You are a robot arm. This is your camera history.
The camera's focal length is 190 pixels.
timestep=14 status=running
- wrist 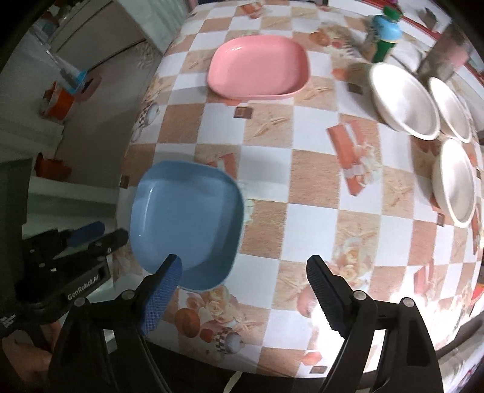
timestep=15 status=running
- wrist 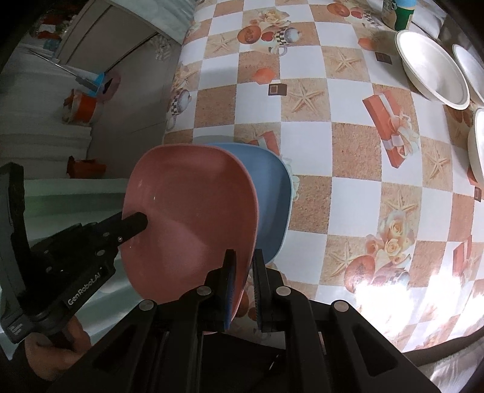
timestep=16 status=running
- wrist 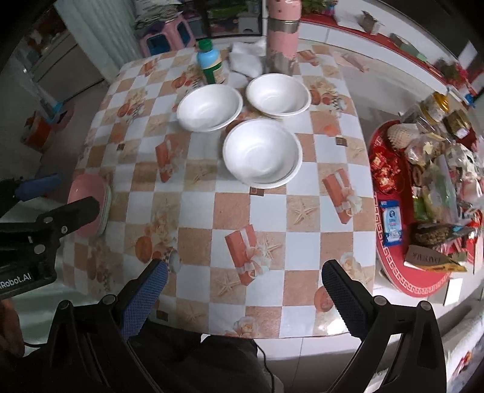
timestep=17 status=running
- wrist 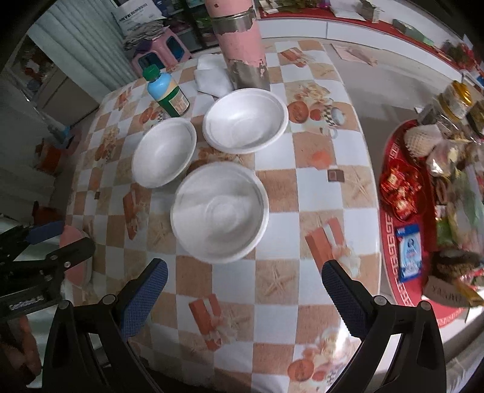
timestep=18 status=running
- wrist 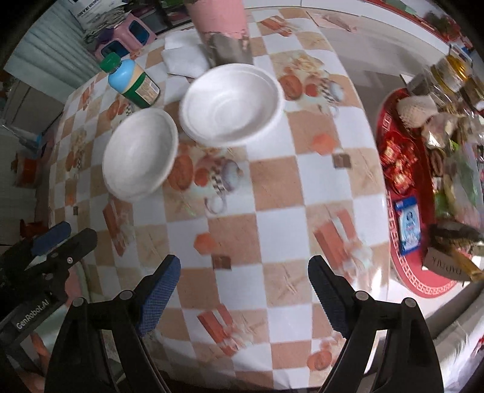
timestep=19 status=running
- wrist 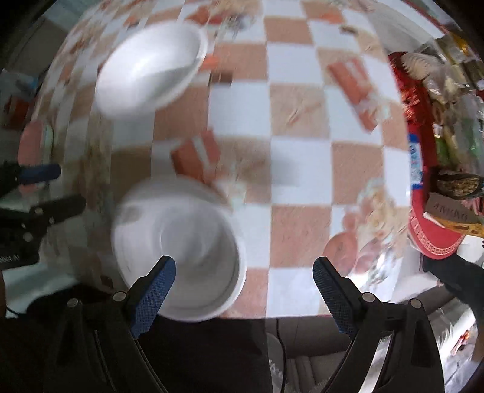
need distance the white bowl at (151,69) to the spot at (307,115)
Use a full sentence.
Measured point to point, the white bowl at (151,69) and the spot at (307,115) are 19.2 centimeters apart.
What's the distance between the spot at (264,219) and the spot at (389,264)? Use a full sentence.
The spot at (389,264) lies at a distance from the spot at (264,219) of about 16.7 centimeters.
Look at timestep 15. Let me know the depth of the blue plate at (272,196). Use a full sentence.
The depth at the blue plate at (272,196) is 20.6 centimeters.
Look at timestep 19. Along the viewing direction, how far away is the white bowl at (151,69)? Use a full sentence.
Relative to the camera, the white bowl at (151,69) sits at a depth of 16.1 centimeters.
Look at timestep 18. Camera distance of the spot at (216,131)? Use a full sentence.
The camera's distance to the spot at (216,131) comes out to 23.8 centimeters.
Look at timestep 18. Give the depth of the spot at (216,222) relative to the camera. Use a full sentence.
The depth of the spot at (216,222) is 23.2 centimeters.
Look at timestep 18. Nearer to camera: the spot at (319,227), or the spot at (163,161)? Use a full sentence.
Of the spot at (319,227) and the spot at (163,161), the lower depth value goes to the spot at (319,227).
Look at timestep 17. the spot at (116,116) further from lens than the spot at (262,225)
yes
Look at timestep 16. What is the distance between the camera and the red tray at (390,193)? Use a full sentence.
The range from the camera to the red tray at (390,193) is 45.0 centimeters.
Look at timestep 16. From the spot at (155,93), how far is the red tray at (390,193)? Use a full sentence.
The direct distance between the spot at (155,93) and the red tray at (390,193) works out to 73.9 centimeters.
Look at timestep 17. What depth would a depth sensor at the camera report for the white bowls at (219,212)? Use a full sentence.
The estimated depth of the white bowls at (219,212) from the camera is 27.0 centimeters.
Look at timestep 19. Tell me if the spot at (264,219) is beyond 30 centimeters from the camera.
no
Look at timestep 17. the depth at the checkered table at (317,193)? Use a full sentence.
Seen from the camera, the checkered table at (317,193) lies at a depth of 24.3 centimeters.
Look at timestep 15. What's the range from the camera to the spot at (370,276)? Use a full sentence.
From the lens, the spot at (370,276) is about 17.6 centimeters away.
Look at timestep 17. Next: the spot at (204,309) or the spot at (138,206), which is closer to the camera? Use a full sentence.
Between the spot at (138,206) and the spot at (204,309), the nearer to the camera turns out to be the spot at (204,309).
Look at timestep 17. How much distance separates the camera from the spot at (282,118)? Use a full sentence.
The range from the camera to the spot at (282,118) is 24.7 centimeters.
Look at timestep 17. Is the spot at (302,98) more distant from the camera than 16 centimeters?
yes
